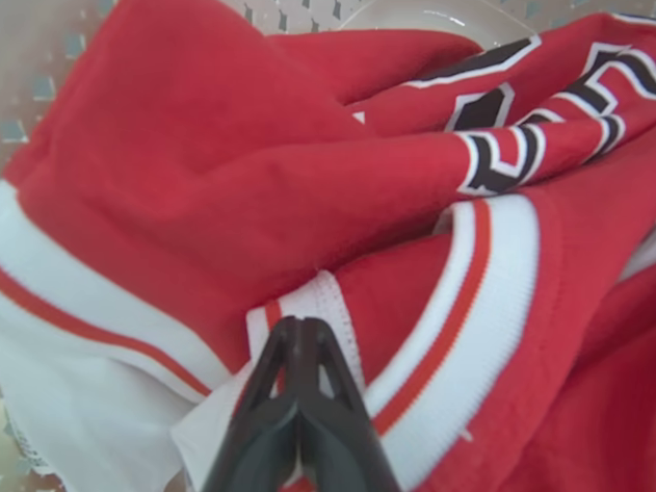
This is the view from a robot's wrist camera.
the spot at pixel [210, 307] depth value: 10.6 centimetres
depth at the spot at pixel [499, 117]: 16.0 centimetres
farthest of the spot at pixel [372, 228] and the spot at pixel [646, 124]: The spot at pixel [646, 124]
the spot at pixel [21, 139] observed depth: 11.9 centimetres
viewer distance to the spot at pixel [280, 163]: 9.7 centimetres
depth at the spot at pixel [386, 183]: 10.8 centimetres
